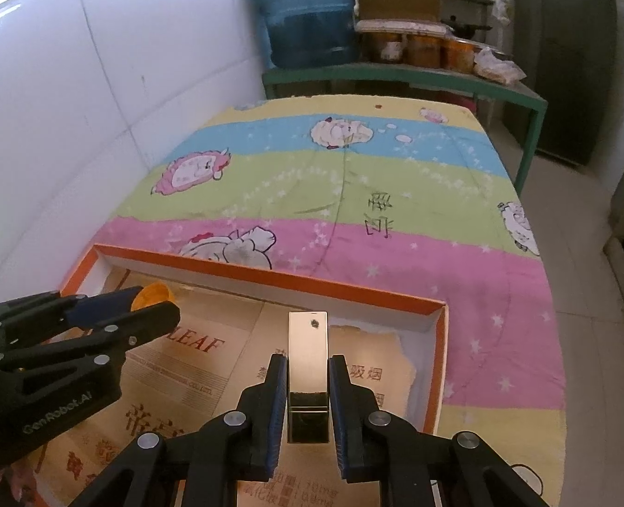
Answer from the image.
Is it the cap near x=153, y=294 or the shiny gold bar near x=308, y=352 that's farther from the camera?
the cap

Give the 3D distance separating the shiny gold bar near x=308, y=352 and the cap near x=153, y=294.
about 113 millimetres

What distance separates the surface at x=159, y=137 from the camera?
about 410 millimetres

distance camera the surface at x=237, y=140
about 389 millimetres

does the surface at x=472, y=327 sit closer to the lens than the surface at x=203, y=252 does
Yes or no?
yes

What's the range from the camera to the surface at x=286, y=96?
about 814 millimetres

